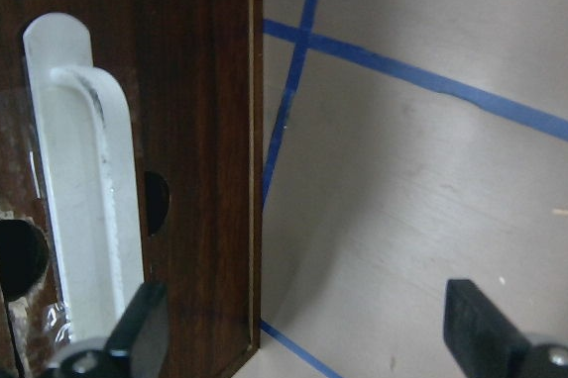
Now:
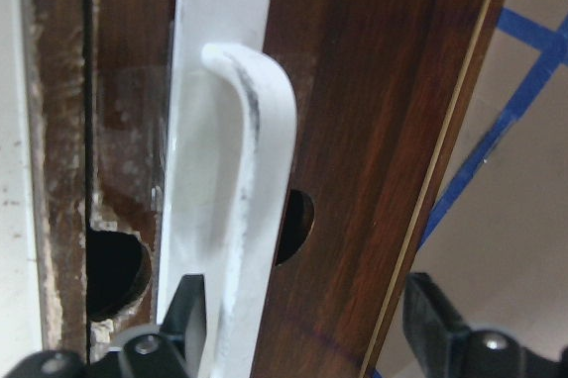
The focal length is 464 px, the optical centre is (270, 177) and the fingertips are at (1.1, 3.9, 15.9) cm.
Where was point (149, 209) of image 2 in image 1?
[35, 197]
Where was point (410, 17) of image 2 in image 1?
[198, 33]
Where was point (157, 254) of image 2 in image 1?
[50, 234]
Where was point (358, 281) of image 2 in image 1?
[222, 243]
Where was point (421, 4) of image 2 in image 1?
[203, 23]
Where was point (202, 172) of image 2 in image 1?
[71, 160]
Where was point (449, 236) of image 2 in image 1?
[280, 191]
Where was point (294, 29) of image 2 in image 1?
[113, 51]
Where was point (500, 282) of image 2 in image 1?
[322, 213]
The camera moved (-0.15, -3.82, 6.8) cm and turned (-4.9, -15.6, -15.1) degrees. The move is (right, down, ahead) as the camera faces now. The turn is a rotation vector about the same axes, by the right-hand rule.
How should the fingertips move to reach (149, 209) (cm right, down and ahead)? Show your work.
In image 1: (35, 197)
Lens distortion: small
Without the rotation = (35, 197) rotated by (4.9, 15.6, 15.1) degrees = (183, 117)
Disparity in y = 117 - 209 = -92 px
Pixels from centre = 117 - 177 = -60 px
Depth = (focal length × move down - pixels from centre × move ahead) / disparity = (464 × (-3.82) - (-60) × 6.8) / (-92) = (-1772.48 - (-408)) / (-92) = -1364.48 / (-92) = 14.8 cm
Right of the camera = (x - centre x) × depth / focal length = (149 - 270) × 14.8 / 464 = -3.9 cm
Down from the camera = (y - centre y) × depth / focal length = (209 - 177) × 14.8 / 464 = 1.0 cm
From the fingertips = (right, down, depth) - fingertips = (-3.9, 1.0, 14.8) - (1.1, 3.9, 15.9) = (-5.0, -2.9, -1.1) cm
Between the fingers? no
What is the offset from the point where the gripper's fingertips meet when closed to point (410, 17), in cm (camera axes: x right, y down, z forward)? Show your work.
In image 1: (198, 33)
Lens distortion: small
Without the rotation = (198, 33) rotated by (4.9, 15.6, 15.1) degrees = (371, -10)
Disparity in x = 371 - 410 = -39 px
Pixels from centre = 371 - 270 = 101 px
Depth = (focal length × move right - pixels from centre × move ahead) / disparity = (464 × (-0.15) - 101 × 6.8) / (-39) = (-69.6 - 686.8) / (-39) = -756.4 / (-39) = 19.4 cm
Right of the camera = (x - centre x) × depth / focal length = (410 - 270) × 19.4 / 464 = 5.9 cm
Down from the camera = (y - centre y) × depth / focal length = (17 - 177) × 19.4 / 464 = -6.7 cm
From the fingertips = (right, down, depth) - fingertips = (5.9, -6.7, 19.4) - (1.1, 3.9, 15.9) = (4.8, -10.6, 3.5) cm
Between the fingers? no
